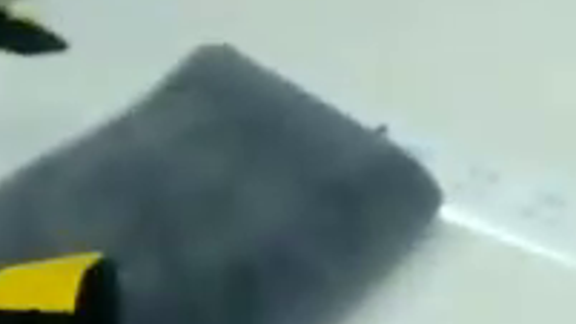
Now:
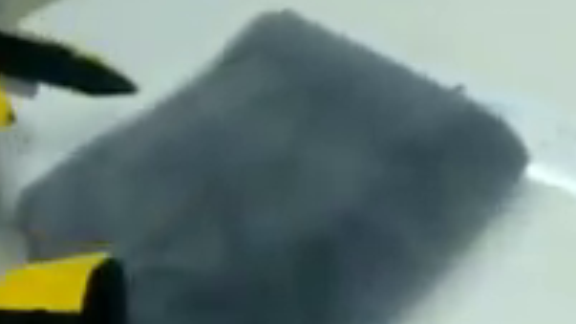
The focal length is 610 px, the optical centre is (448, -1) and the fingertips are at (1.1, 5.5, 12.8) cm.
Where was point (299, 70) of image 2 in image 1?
[232, 104]
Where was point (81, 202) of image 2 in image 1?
[26, 218]
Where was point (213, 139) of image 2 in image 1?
[152, 166]
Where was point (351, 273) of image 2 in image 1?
[274, 300]
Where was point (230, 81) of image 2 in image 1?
[167, 111]
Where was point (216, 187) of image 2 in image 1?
[153, 213]
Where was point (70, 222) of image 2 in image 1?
[15, 237]
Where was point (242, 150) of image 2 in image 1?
[178, 179]
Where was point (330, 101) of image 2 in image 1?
[261, 136]
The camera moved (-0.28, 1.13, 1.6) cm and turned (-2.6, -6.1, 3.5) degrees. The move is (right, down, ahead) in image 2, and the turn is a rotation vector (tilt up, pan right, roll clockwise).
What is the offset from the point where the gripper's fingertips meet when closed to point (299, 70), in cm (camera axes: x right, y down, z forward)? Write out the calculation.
Match in image 1: (232, 104)
Lens distortion: too large to triangulate
Depth ≈ 28.0 cm
Right of the camera ≈ -7.0 cm
Down from the camera ≈ 3.3 cm
From the fingertips = (right, down, depth) - fingertips = (-7.0, 3.3, 28.0) - (1.1, 5.5, 12.8) = (-8.1, -2.2, 15.2) cm
Between the fingers? no
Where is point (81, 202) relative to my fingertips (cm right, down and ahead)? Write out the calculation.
Match in image 1: (26, 218)
Lens distortion: too large to triangulate
Depth ≈ 21.9 cm
Right of the camera ≈ -15.9 cm
Down from the camera ≈ 8.8 cm
From the fingertips = (right, down, depth) - fingertips = (-15.9, 8.8, 21.9) - (1.1, 5.5, 12.8) = (-17.0, 3.3, 9.1) cm
Between the fingers? no
